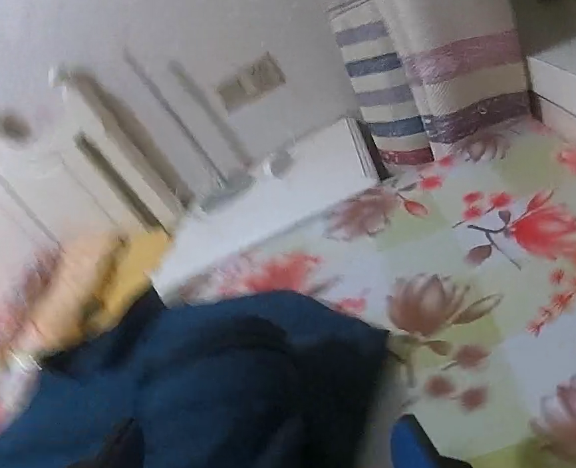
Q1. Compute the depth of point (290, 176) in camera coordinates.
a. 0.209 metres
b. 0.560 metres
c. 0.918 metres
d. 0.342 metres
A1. c. 0.918 metres

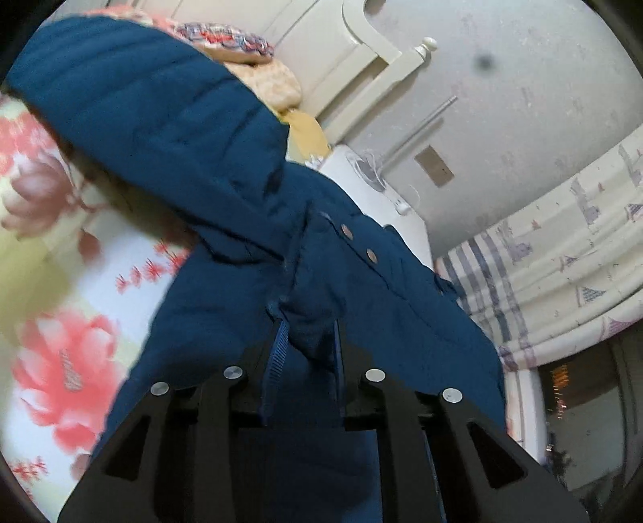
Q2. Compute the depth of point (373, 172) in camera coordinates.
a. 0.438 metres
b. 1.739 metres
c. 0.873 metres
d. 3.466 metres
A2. c. 0.873 metres

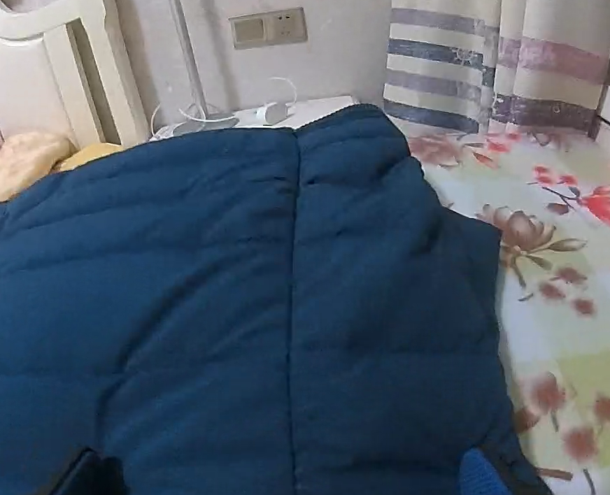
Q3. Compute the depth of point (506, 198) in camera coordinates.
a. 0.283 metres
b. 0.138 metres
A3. a. 0.283 metres

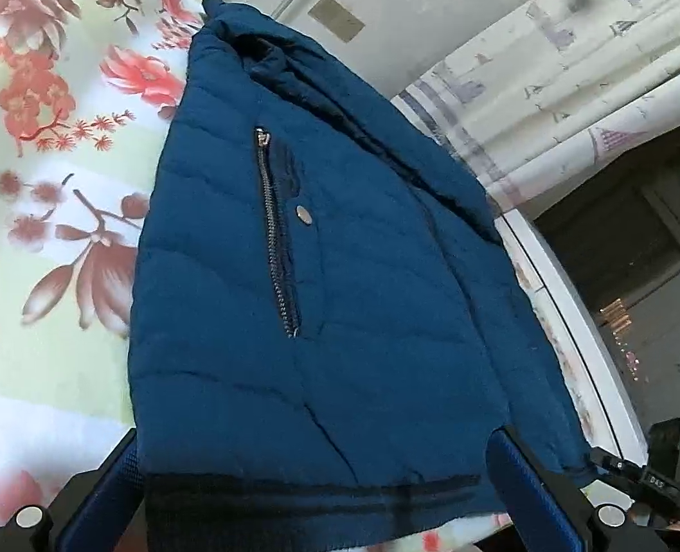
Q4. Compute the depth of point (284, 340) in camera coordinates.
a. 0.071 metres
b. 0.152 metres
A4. b. 0.152 metres

